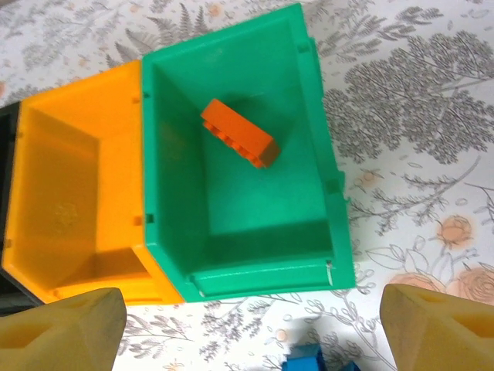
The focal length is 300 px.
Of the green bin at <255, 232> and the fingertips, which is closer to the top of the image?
The green bin at <255, 232> is closer to the top edge than the fingertips.
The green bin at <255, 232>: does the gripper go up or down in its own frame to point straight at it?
Move down.
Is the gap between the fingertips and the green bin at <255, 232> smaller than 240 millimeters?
yes
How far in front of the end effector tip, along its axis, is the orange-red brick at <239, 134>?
Something like 6.2 inches.
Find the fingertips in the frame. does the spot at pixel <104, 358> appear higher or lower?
In the frame, the spot at pixel <104, 358> appears lower than the fingertips.
